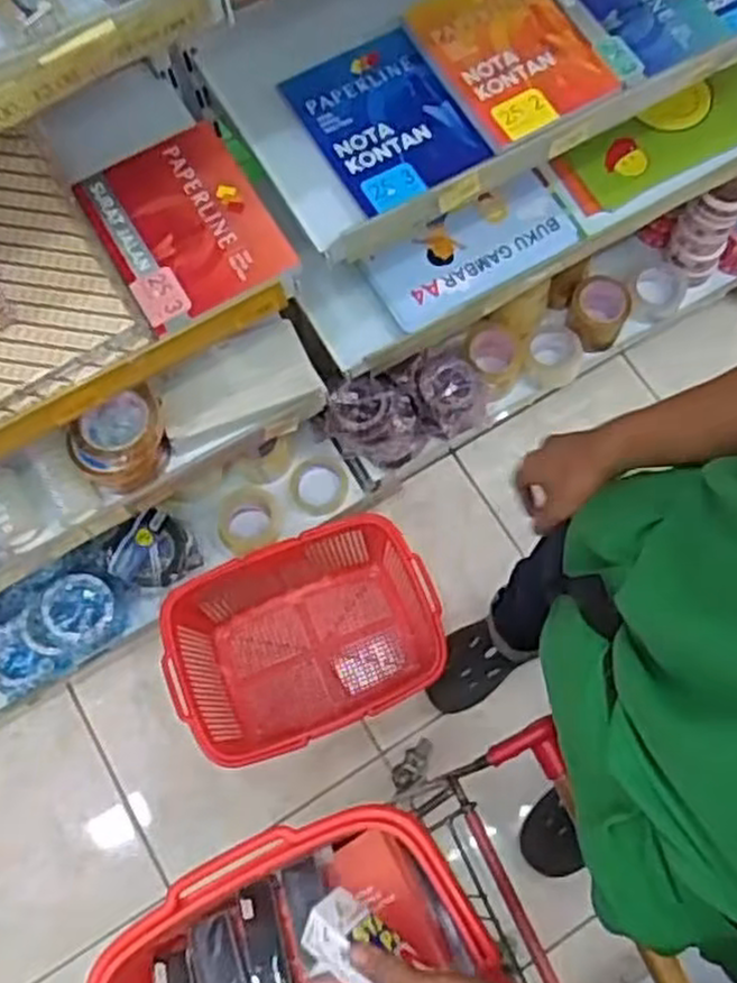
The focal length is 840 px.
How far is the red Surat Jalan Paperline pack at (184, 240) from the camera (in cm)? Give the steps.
Edges: (146, 148), (233, 300)
Real size ≈ 17.9 cm
Apparent size = sqrt((233 - 146)^2 + (300 - 148)^2) = 175 px
Depth = focal length * real size / apparent size = 840 * 17.9 / 175 = 85.9 cm
